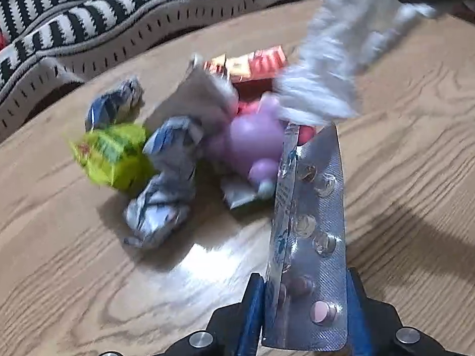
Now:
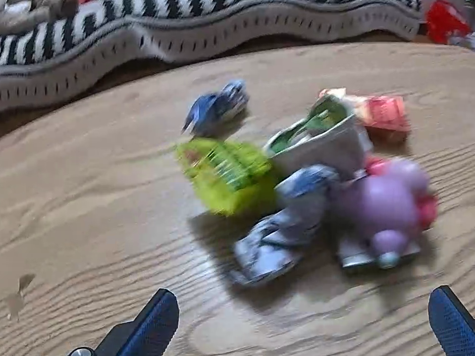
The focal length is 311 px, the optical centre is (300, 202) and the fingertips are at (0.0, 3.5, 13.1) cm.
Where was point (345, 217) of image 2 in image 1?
[220, 161]
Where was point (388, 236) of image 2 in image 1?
[261, 166]
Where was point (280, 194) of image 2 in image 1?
[148, 155]
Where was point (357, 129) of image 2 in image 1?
[214, 77]
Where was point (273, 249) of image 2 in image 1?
[158, 209]
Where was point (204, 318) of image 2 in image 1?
[118, 288]
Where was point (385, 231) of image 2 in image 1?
[258, 163]
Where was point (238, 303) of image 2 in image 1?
[143, 267]
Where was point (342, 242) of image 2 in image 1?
[227, 188]
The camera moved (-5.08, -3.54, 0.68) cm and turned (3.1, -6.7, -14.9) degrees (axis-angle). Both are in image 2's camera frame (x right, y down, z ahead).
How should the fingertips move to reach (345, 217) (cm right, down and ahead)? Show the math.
Same point in image 1: (220, 161)
Lens distortion: small
Without the rotation = (220, 161) rotated by (-3.1, 6.7, 14.9) degrees = (268, 165)
Disparity in x = 268 - 345 = -77 px
Pixels from centre = 268 - 300 = -32 px
Depth = (focal length * move right - pixels from centre * move ahead) / disparity = (311 * (-5.08) - (-32) * 0.68) / (-77) = (-1579.88 - (-21.76)) / (-77) = -1558.12 / (-77) = 20.2 cm
Right of the camera = (x - centre x) * depth / focal length = (345 - 300) * 20.2 / 311 = 2.9 cm
Down from the camera = (y - centre y) * depth / focal length = (217 - 202) * 20.2 / 311 = 1.0 cm
From the fingertips = (right, down, depth) - fingertips = (2.9, 1.0, 20.2) - (0.0, 3.5, 13.1) = (2.9, -2.5, 7.1) cm
Between the fingers? no
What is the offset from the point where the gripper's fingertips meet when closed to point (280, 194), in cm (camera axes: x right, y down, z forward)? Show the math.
Same point in image 1: (148, 155)
Lens distortion: too large to triangulate
Depth by eye ~ 17.5 cm
Right of the camera = (x - centre x) * depth / focal length = (280 - 300) * 17.5 / 311 = -1.1 cm
Down from the camera = (y - centre y) * depth / focal length = (194 - 202) * 17.5 / 311 = -0.5 cm
From the fingertips = (right, down, depth) - fingertips = (-1.1, -0.5, 17.5) - (0.0, 3.5, 13.1) = (-1.1, -4.0, 4.4) cm
Between the fingers? no
